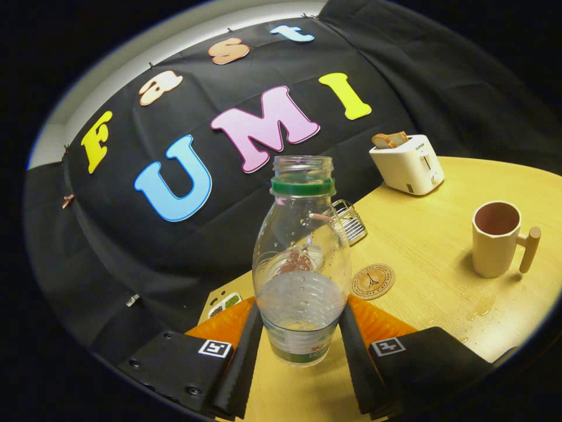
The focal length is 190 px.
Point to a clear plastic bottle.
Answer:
[302, 264]

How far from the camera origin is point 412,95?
2.211 ft

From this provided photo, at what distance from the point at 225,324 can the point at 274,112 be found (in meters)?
0.776

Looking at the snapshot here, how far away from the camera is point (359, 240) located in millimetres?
492

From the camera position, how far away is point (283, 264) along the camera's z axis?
0.301ft

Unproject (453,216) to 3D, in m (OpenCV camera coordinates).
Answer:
(0.395, 0.009, 0.310)

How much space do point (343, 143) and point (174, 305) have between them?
1.158 metres

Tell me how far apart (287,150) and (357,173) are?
0.313 metres

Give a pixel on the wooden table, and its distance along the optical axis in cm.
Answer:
[434,258], 26.7 cm

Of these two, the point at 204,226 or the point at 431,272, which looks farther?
the point at 204,226

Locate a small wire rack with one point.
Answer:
[350,220]

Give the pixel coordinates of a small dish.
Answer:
[224,305]

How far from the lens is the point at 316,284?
0.091 metres

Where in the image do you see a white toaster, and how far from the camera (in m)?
[407,164], 0.431 m

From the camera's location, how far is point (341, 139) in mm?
727

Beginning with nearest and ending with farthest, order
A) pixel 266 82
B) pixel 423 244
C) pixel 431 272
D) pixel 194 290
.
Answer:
pixel 431 272, pixel 423 244, pixel 266 82, pixel 194 290

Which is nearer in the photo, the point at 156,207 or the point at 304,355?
the point at 304,355

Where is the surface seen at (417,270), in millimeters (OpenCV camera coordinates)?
(250, 126, 274)

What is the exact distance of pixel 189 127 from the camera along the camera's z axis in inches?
25.05

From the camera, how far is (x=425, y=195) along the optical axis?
0.471 m

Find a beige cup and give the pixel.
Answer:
[495, 237]

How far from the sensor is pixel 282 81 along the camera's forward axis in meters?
0.657

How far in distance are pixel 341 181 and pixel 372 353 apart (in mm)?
754
